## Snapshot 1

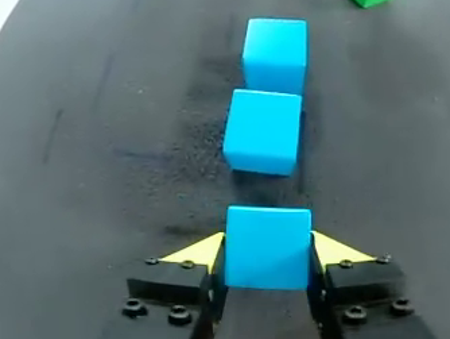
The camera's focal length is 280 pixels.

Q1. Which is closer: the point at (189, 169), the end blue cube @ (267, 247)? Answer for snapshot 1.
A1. The end blue cube @ (267, 247).

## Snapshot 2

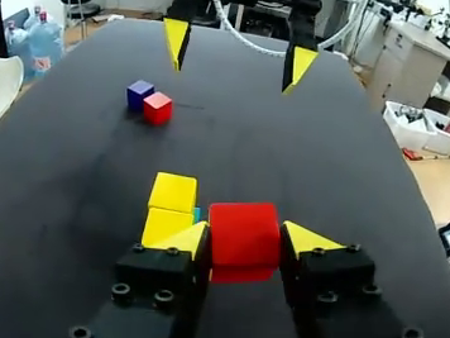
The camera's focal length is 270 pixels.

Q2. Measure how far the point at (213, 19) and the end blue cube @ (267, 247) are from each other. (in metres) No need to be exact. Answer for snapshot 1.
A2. About 0.15 meters.

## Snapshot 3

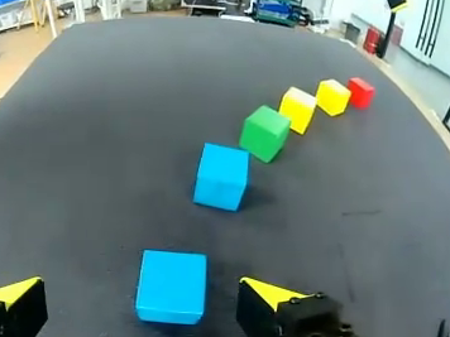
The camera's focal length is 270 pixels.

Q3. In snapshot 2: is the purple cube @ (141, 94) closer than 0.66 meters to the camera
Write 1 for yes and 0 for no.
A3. 1

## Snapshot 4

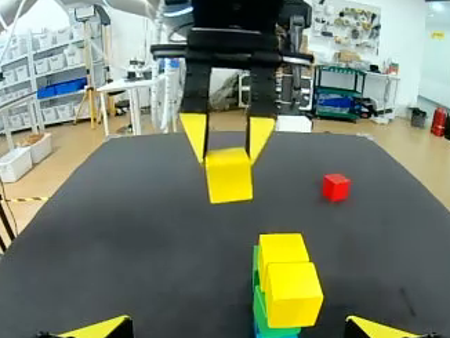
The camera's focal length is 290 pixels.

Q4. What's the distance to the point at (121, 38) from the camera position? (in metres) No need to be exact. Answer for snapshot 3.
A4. About 0.38 meters.

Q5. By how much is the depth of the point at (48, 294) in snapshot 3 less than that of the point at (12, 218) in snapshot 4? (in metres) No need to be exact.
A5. 1.66 meters.

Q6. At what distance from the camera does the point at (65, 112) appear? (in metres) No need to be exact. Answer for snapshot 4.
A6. About 4.12 meters.

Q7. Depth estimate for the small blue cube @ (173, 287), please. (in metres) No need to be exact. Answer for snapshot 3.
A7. About 0.11 meters.

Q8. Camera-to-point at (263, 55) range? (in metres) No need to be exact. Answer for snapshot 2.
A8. About 0.58 meters.

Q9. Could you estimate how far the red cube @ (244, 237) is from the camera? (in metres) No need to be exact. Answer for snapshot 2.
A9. About 0.11 meters.

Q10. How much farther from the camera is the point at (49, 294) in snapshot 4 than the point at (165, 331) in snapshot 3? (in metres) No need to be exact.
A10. 0.13 meters.

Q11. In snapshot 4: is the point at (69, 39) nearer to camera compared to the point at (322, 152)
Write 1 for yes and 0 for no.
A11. 0

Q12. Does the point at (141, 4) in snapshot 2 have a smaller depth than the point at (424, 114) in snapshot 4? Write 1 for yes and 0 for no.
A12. 1

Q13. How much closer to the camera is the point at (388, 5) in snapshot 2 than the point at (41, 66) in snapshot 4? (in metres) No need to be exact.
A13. 2.23 meters.

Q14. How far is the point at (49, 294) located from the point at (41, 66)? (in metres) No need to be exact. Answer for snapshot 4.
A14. About 4.80 meters.

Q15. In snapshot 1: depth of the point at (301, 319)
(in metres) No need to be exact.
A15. About 0.12 meters.

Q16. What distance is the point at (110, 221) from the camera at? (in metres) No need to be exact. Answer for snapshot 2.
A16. About 0.26 meters.

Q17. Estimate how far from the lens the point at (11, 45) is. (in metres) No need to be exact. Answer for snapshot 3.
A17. About 2.28 meters.

